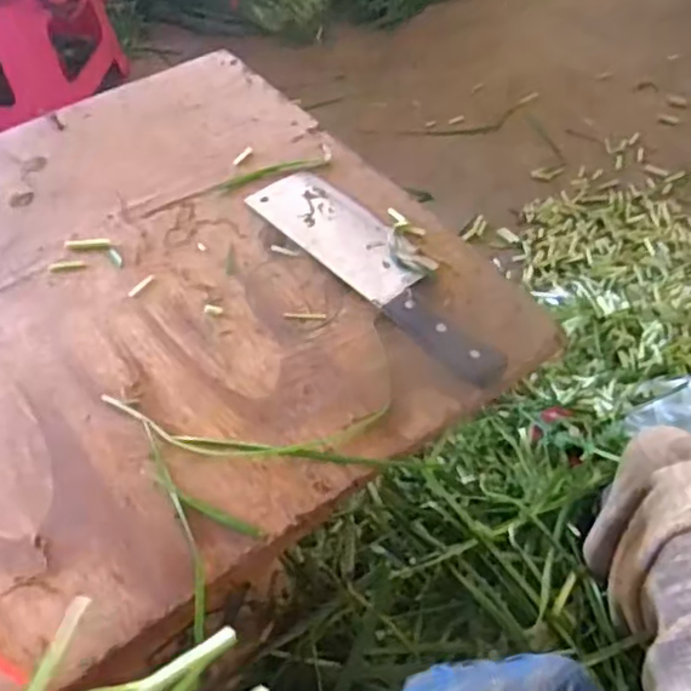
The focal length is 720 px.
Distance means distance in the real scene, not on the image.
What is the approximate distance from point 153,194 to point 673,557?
496mm

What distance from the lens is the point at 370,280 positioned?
1.860 feet

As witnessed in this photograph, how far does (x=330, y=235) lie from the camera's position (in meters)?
0.601

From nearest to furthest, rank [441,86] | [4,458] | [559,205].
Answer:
[4,458]
[559,205]
[441,86]

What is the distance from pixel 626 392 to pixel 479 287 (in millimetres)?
516

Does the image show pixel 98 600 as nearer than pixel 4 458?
Yes

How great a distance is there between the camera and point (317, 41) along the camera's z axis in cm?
163.8

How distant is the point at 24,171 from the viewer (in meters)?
0.671

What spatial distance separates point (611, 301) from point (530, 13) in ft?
2.872

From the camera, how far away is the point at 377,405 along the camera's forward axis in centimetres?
49.5

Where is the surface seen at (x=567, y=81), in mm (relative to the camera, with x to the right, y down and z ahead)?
(487, -577, 1585)

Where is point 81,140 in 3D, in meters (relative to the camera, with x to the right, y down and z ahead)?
(-0.254, -0.198, 0.697)

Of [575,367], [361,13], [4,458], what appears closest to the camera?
[4,458]

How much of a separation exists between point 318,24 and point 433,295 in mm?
1303

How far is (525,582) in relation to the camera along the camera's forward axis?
1.939 ft

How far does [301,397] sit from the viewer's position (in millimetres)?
505

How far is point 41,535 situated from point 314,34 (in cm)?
146.1

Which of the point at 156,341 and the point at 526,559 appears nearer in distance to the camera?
the point at 156,341

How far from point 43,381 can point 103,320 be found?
0.064m

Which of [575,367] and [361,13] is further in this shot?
[361,13]

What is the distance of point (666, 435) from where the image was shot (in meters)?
0.557

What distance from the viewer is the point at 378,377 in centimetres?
50.9

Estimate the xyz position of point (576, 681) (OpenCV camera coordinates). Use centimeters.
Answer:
(7.5, 10.9, 23.6)
